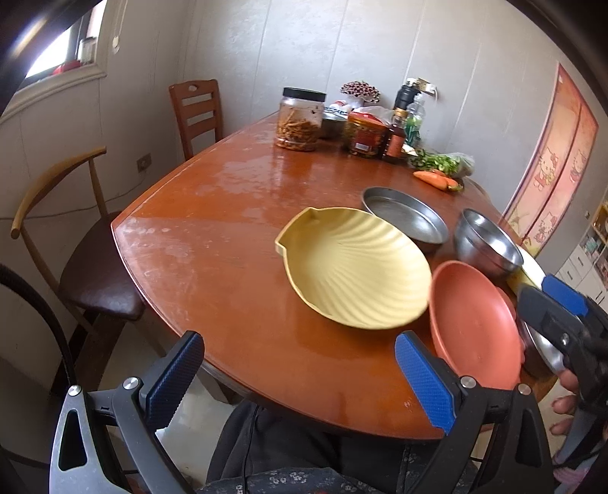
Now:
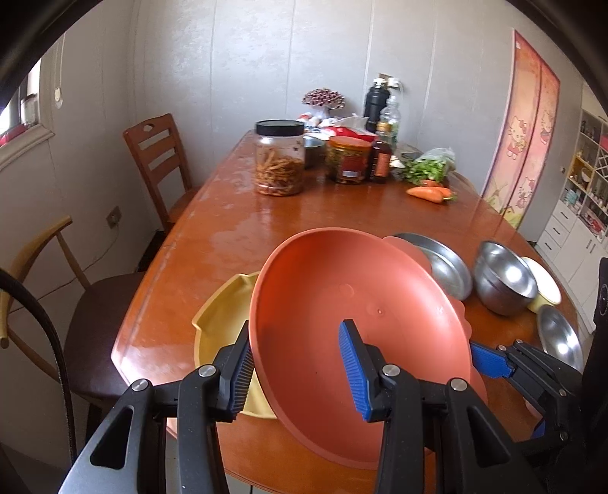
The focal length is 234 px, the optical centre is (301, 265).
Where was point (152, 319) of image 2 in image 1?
[155, 202]
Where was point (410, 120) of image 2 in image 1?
[442, 128]
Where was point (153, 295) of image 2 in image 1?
[163, 190]
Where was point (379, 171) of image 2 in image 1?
[390, 151]
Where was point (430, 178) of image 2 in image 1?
[440, 168]
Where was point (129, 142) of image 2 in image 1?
[173, 96]
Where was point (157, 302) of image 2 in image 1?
[164, 194]
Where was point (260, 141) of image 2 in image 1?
[285, 101]
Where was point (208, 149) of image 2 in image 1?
[245, 119]
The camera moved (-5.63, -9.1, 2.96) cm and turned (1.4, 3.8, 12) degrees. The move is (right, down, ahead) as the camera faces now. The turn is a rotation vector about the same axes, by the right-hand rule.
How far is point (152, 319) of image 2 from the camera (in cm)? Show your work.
In image 1: (155, 202)
Lens distortion: too large to triangulate
Depth: about 21.1 cm
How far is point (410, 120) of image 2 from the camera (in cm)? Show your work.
In image 1: (442, 128)
Lens distortion: too large to triangulate
Depth: about 104.9 cm
